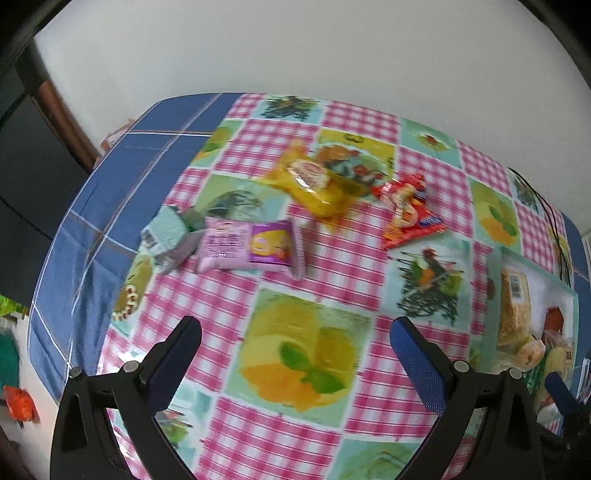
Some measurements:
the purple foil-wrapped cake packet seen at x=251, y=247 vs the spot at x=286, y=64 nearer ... The purple foil-wrapped cake packet seen at x=251, y=247.
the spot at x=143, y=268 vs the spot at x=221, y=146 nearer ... The spot at x=143, y=268.
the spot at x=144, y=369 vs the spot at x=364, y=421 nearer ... The spot at x=144, y=369.
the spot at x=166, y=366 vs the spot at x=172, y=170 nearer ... The spot at x=166, y=366.
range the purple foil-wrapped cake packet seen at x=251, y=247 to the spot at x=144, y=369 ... 0.152 m.
